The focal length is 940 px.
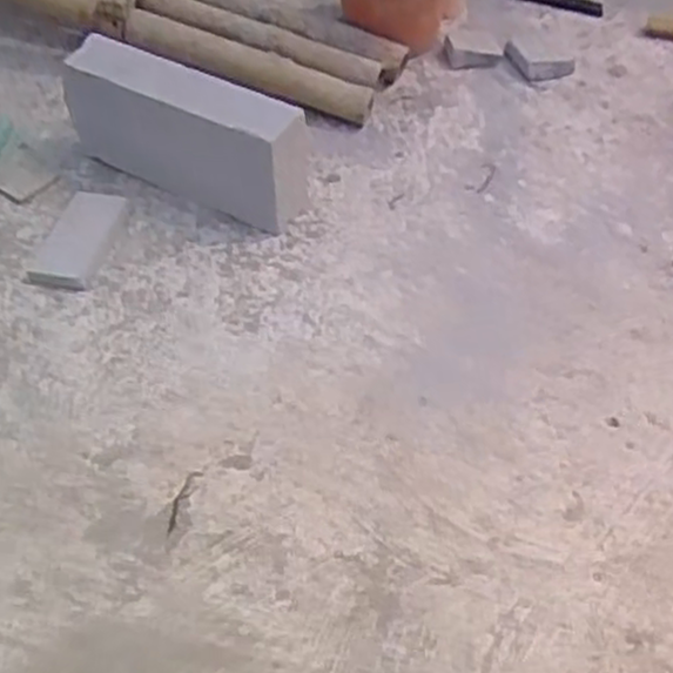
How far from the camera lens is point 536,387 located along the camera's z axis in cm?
146.9

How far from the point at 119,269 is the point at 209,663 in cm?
76.7

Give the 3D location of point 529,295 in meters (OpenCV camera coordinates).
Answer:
(0.328, -0.069, 1.603)

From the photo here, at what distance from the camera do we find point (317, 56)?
6.527 feet

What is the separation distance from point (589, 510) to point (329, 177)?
33.53 inches

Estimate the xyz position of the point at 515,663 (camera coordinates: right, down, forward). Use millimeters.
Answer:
(225, 411, 1161)

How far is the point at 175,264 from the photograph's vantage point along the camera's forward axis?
1.699 meters

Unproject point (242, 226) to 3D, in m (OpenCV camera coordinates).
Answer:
(-0.174, -0.204, 1.764)

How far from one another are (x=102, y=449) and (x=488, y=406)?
0.593 metres

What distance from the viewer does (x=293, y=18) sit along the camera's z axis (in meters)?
2.086

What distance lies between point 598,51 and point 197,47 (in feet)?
2.819

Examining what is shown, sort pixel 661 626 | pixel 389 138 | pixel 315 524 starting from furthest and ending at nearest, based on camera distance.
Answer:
pixel 389 138 → pixel 315 524 → pixel 661 626

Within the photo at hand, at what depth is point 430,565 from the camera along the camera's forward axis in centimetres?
126.4

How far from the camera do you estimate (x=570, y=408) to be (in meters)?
1.437

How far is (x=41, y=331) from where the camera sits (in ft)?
5.262

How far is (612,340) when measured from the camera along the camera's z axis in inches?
59.89

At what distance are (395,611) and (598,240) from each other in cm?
81.6

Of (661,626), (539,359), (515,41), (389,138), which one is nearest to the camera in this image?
(661,626)

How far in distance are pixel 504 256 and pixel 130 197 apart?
71.5 centimetres

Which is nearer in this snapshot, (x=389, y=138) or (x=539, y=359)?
(x=539, y=359)

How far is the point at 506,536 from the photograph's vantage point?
129.0 centimetres

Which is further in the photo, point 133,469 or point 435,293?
point 435,293
